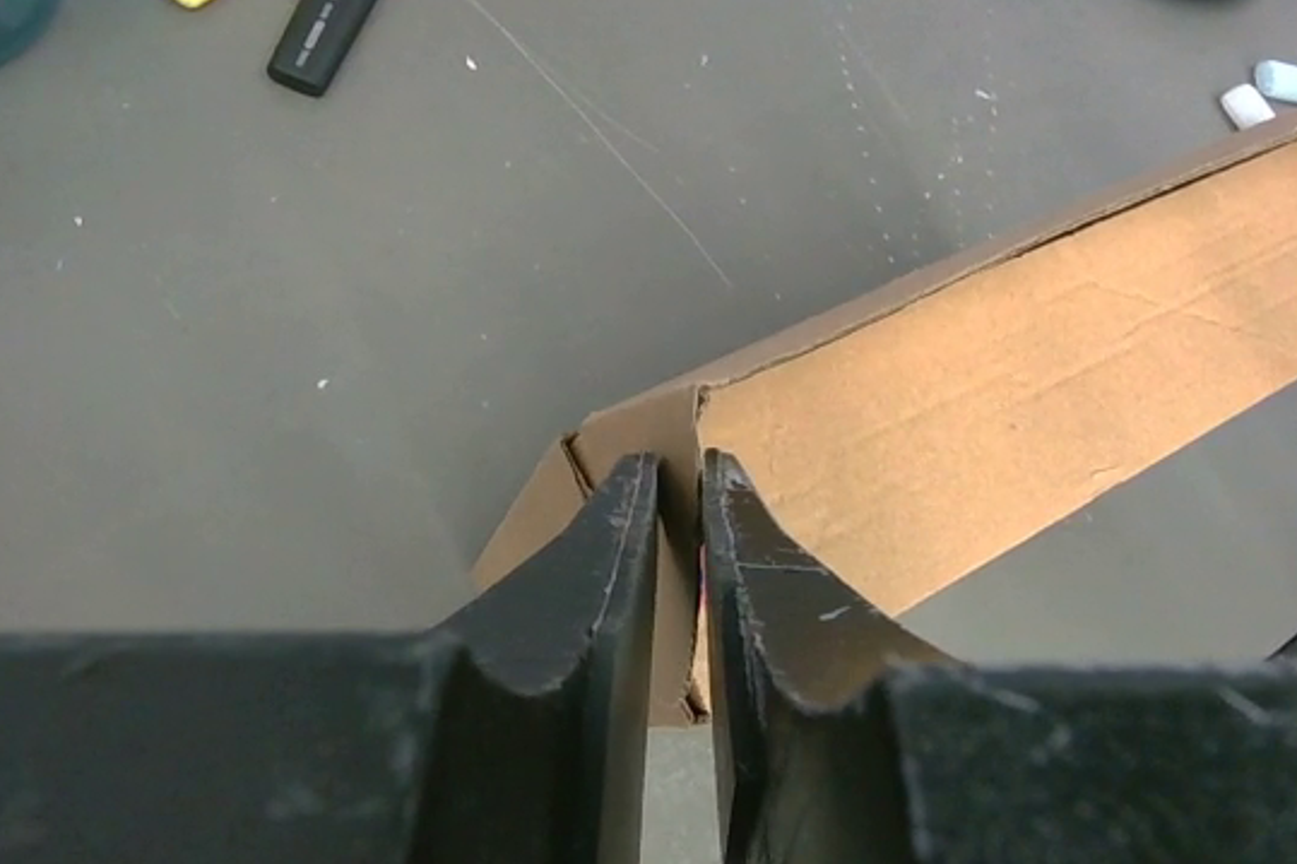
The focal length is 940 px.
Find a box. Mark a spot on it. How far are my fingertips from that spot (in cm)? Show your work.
Where the fingertips would meet: pixel (677, 477), depth ≈ 14.9 cm
Box: pixel (934, 419), depth ≈ 20.5 cm
Ahead = object depth − fingertip depth = 20.5 − 14.9 = 5.6 cm
Right of the fingertips ≈ 5.7 cm
Down from the fingertips ≈ -0.5 cm
Straight-line distance = √(ahead² + right² + down²) = √(5.6² + 5.7² + (-0.5)²) = 8.0 cm
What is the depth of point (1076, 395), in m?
0.221
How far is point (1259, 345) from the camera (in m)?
0.247
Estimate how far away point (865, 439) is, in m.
0.198
